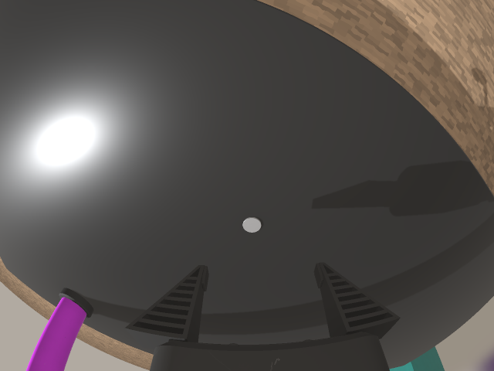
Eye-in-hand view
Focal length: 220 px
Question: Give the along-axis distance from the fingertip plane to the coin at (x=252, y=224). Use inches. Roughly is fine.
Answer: About 3 inches, forward only.

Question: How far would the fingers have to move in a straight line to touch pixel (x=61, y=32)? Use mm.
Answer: I estimate 298 millimeters.

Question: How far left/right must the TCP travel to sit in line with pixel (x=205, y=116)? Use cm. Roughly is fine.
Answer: 5 centimeters to the left.

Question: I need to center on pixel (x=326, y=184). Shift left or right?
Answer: For pixel (x=326, y=184), it's right.

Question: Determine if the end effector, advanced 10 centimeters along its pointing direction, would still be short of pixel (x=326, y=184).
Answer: No.

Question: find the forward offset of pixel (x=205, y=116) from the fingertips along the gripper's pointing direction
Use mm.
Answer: 75 millimeters in the pointing direction.

